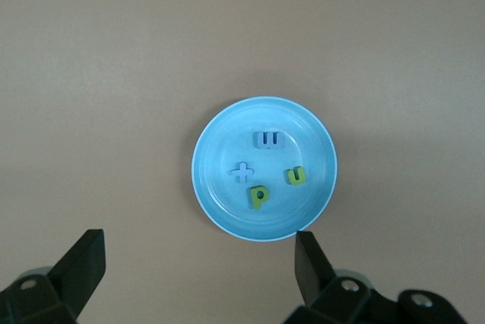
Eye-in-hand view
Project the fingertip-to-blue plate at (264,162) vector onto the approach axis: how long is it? Approx. 11.7 inches
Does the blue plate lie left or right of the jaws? Right
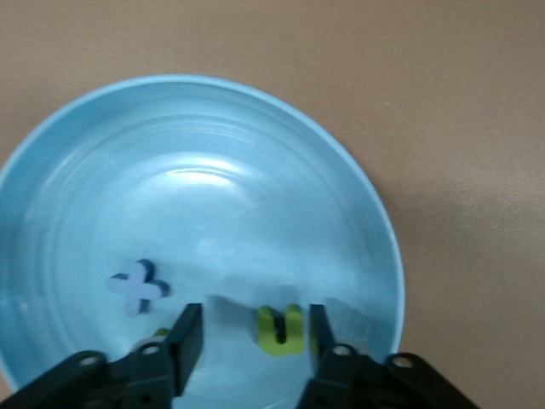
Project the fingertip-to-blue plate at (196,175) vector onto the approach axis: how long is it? Approx. 0.3 inches
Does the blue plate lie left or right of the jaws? Left
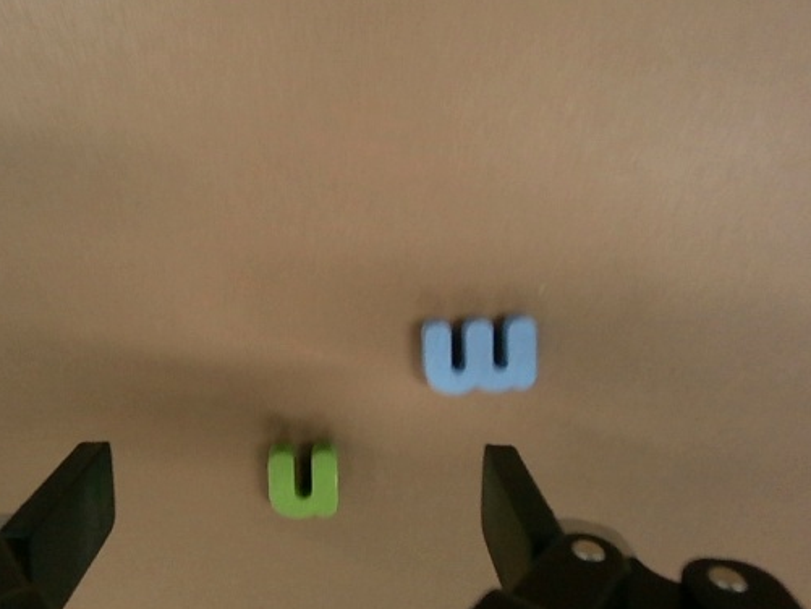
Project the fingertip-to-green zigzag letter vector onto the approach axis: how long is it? Approx. 1.6 inches
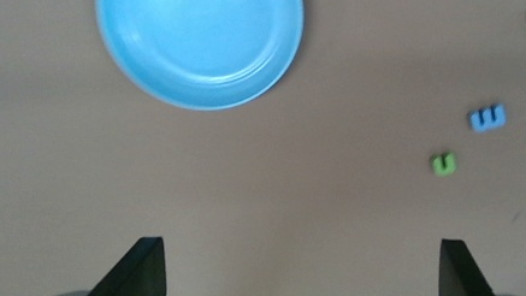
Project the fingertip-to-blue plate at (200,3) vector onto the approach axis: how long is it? Approx. 12.7 inches
